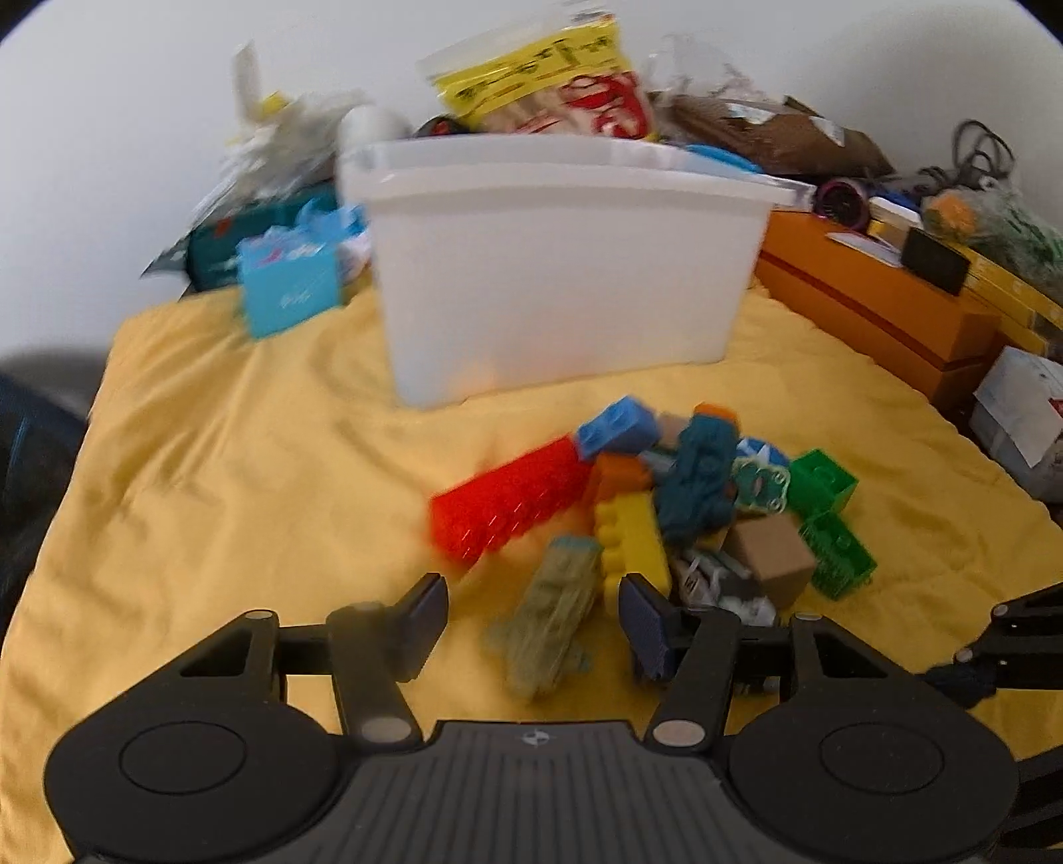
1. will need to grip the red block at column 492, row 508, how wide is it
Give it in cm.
About 2.9 cm.
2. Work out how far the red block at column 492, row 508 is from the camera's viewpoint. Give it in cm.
About 19.2 cm.
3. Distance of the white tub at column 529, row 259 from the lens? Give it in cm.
About 23.6 cm.
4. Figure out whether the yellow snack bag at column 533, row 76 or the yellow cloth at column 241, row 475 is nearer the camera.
The yellow cloth.
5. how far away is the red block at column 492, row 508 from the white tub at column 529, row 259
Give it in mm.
About 131 mm.
